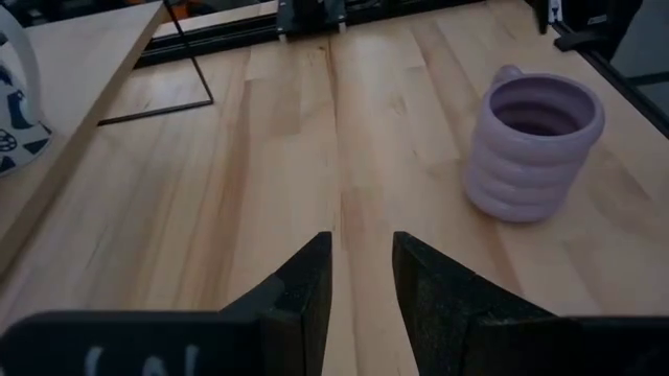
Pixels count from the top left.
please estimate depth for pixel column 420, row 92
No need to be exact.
45 centimeters
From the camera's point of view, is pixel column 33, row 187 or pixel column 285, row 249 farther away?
pixel column 285, row 249
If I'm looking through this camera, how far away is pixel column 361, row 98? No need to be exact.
46 centimeters
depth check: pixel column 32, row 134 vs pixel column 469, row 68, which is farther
pixel column 469, row 68
